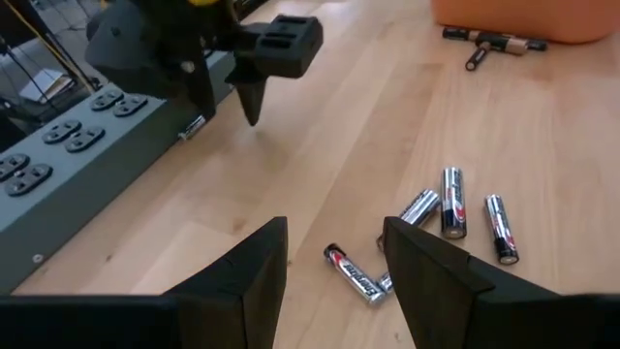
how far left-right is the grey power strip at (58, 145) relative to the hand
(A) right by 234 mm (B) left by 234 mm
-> (B)
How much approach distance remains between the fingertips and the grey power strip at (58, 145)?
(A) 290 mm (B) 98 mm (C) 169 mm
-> (C)
